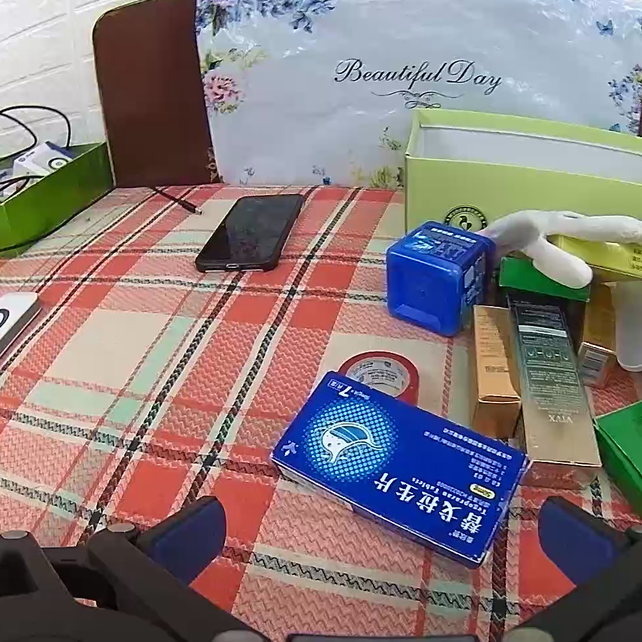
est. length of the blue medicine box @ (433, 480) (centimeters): 10.8
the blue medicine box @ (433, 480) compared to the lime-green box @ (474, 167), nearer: blue medicine box
